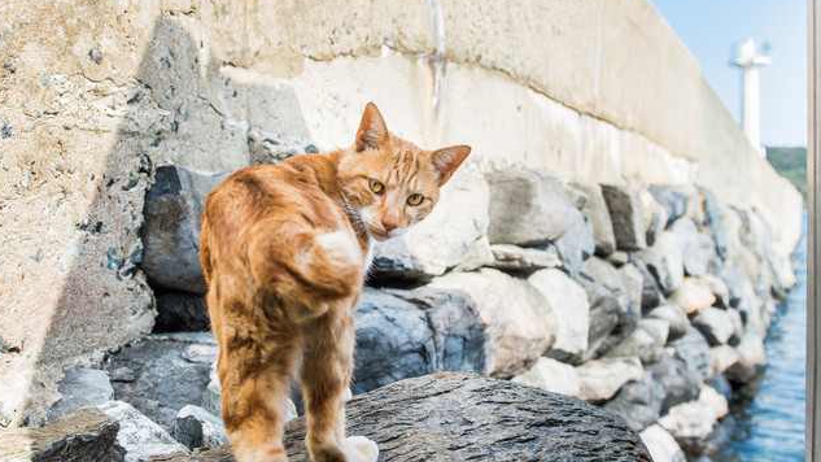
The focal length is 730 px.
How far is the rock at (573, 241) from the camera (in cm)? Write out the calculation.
Endpoints: (586, 217), (563, 270)
Physical size: about 27.3 cm
Apparent size = sqrt((586 - 563)^2 + (270 - 217)^2) = 58 px
Depth = focal length * physical size / apparent size = 730 * 27.3 / 58 = 343.6 cm
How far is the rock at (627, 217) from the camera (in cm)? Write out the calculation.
Endpoints: (619, 185), (634, 250)
Physical size: about 39.7 cm
Apparent size = sqrt((634 - 619)^2 + (250 - 185)^2) = 67 px
Depth = focal length * physical size / apparent size = 730 * 39.7 / 67 = 432.6 cm
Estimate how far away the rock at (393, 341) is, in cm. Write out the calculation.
Endpoints: (369, 287), (369, 391)
Physical size: about 25.8 cm
Apparent size = 391 - 287 = 104 px
Depth = focal length * physical size / apparent size = 730 * 25.8 / 104 = 181.1 cm
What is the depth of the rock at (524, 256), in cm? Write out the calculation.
Endpoints: (492, 256), (561, 260)
Physical size: about 26.8 cm
Apparent size = sqrt((561 - 492)^2 + (260 - 256)^2) = 69 px
Depth = focal length * physical size / apparent size = 730 * 26.8 / 69 = 283.5 cm
